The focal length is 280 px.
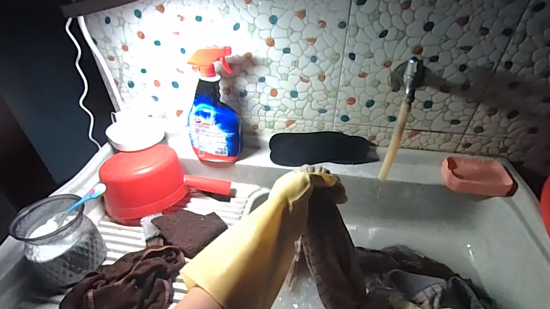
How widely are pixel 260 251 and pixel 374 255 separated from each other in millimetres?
446

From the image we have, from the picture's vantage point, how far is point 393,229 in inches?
28.34

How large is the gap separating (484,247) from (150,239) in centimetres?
71.9

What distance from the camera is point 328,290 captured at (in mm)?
408

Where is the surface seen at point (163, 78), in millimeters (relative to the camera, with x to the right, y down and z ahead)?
(-275, -189, 689)

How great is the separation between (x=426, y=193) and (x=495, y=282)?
218 millimetres

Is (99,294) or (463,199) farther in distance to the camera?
(463,199)

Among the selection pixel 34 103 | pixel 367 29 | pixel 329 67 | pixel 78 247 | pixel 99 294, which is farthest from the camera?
pixel 34 103

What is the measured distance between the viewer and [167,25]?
1.982 ft

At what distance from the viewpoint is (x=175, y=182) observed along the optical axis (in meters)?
0.631

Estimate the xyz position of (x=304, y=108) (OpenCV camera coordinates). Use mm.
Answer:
(72, -113, 672)

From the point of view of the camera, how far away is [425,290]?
387mm

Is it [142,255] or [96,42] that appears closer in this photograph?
[142,255]

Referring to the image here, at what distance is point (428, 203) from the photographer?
0.662m

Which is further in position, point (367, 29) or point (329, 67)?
point (329, 67)

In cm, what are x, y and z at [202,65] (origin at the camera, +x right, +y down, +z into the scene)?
(-15.1, -18.6, 57.9)

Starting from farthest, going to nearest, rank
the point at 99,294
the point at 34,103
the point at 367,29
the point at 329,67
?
the point at 34,103 > the point at 329,67 > the point at 367,29 > the point at 99,294

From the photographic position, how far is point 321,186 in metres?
0.414

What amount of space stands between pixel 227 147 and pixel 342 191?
1.031 feet

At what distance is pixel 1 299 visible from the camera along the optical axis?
17.87 inches

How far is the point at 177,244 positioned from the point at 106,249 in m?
0.134

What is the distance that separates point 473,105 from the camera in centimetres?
59.6

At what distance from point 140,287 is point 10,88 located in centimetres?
109.2
